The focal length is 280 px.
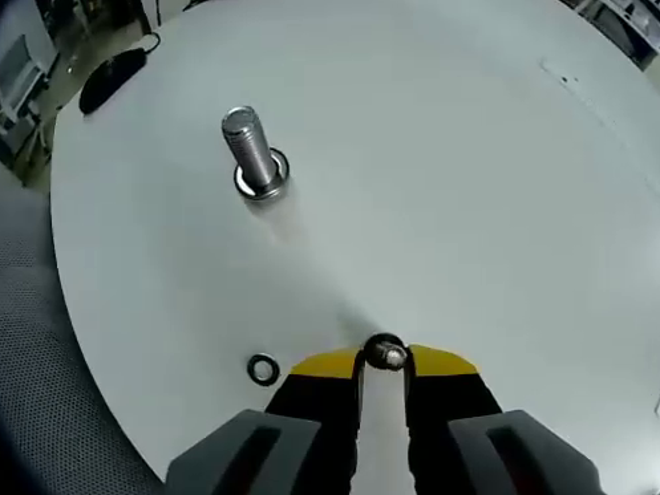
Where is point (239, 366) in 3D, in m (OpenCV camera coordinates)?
(-0.055, 0.070, 0.148)

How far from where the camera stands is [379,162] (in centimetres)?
18.1

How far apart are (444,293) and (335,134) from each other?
13.1cm

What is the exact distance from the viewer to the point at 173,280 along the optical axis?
164mm

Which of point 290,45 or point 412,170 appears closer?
point 412,170

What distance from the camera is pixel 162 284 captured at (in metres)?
0.16

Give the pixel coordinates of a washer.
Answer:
(387, 353)

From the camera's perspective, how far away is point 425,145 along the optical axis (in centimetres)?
18.5

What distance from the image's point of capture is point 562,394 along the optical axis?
0.13m

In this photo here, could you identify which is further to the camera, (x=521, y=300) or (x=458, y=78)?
(x=458, y=78)

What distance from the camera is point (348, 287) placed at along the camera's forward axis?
0.16 metres

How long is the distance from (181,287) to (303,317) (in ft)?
0.27

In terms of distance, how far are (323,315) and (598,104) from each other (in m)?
0.43

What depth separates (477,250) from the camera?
16.1 centimetres

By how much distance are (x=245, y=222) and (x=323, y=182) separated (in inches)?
2.23

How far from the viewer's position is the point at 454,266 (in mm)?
159

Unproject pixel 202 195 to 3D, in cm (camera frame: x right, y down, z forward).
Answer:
(-9.1, -3.4, 18.0)

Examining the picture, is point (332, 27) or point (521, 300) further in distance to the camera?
point (332, 27)
